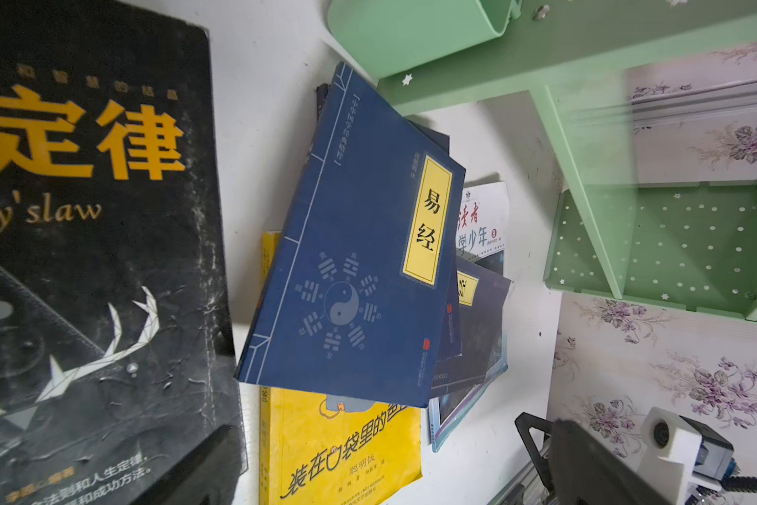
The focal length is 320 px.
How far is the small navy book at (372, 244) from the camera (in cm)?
20.7
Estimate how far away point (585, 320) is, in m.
0.770
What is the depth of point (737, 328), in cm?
61.2
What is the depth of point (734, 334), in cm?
61.3
